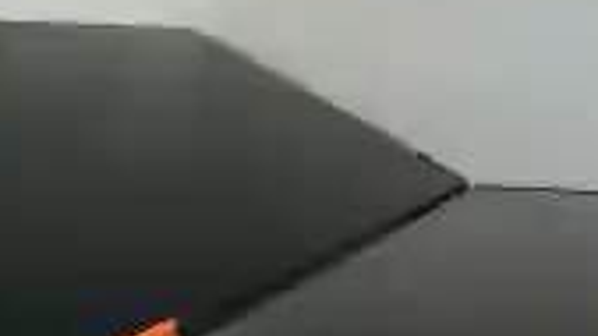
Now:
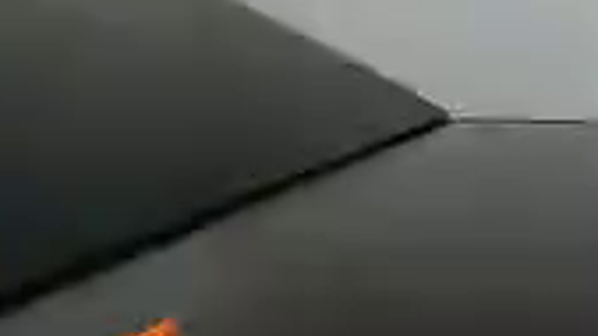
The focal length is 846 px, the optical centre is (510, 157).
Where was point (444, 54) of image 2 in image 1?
[460, 123]
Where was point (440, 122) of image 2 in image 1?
[457, 190]
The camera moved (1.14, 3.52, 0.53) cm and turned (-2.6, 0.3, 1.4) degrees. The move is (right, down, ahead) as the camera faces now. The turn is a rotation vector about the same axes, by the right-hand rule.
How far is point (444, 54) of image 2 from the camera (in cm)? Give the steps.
In image 1: (460, 123)
Lens distortion: small
Corrected for the turn = (460, 123) rotated by (2.6, -0.3, -1.4) degrees = (454, 86)
Parallax in y = 86 - 54 = 32 px
Pixels from centre = 86 - 157 = -71 px
Depth = (focal length * move down - pixels from centre * move ahead) / parallax = (846 * 3.52 - (-71) * 0.53) / 32 = (2977.92 - (-37.63)) / 32 = 3015.55 / 32 = 94.2 cm
